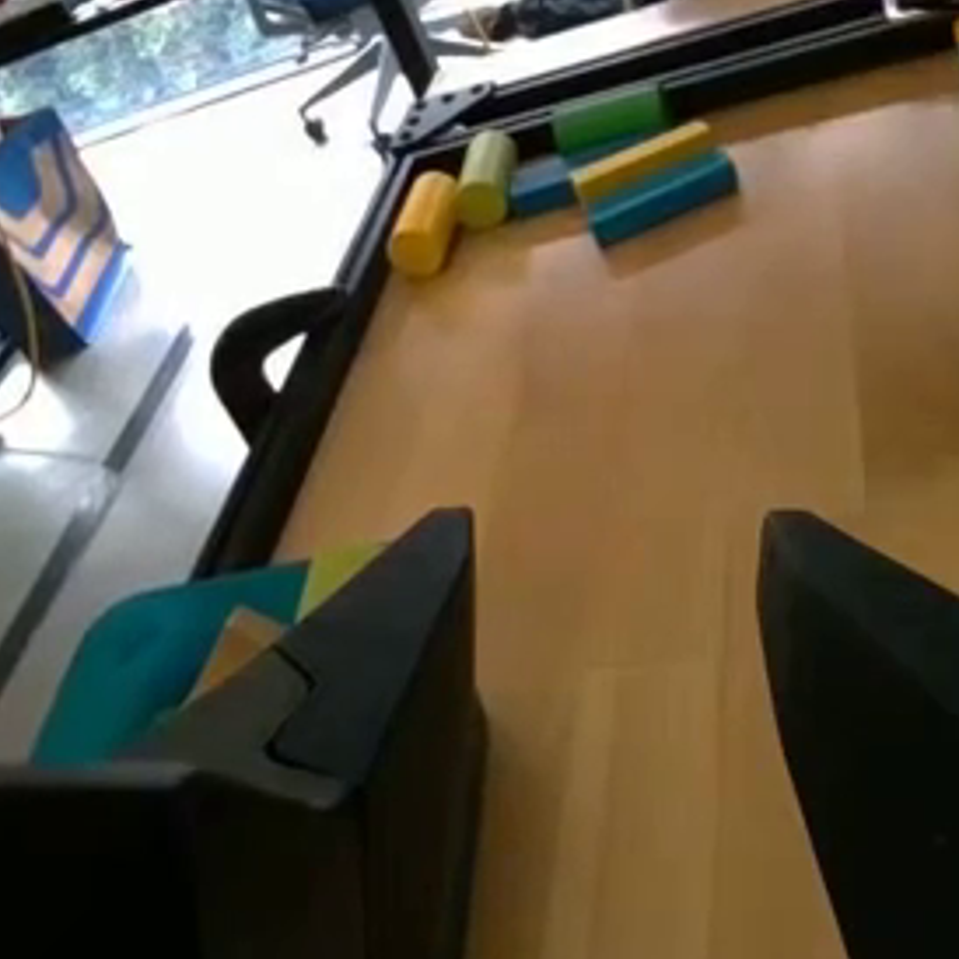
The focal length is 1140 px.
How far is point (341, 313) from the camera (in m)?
0.576
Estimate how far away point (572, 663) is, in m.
0.374
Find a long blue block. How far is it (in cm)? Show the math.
Location: (698, 183)
Endpoints: (592, 229), (732, 167)
Size in pixels = √((732 - 592)² + (229 - 167)²) = 153 px
Physical size ≈ 7.4 cm
Distance from the camera = focal length · physical size / size in pixels = 1140 · 7.4 / 153 = 55.1 cm
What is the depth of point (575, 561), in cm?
40.9
